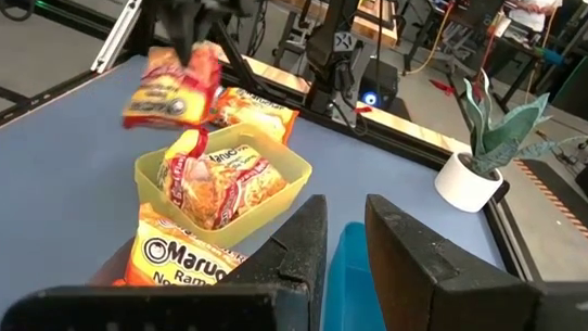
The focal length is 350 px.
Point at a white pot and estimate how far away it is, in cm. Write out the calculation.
Location: (465, 189)
Opposite edges: (444, 166), (489, 198)
Size in pixels = sqrt((489 - 444)^2 + (198 - 166)^2) = 55 px
Real size: about 9.5 cm
Distance from the camera = focal length * real size / size in pixels = 350 * 9.5 / 55 = 60.5 cm
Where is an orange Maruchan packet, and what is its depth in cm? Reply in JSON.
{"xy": [174, 259], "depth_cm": 25.9}
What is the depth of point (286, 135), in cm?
60.7
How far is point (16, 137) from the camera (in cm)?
41.9
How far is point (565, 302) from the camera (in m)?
0.035
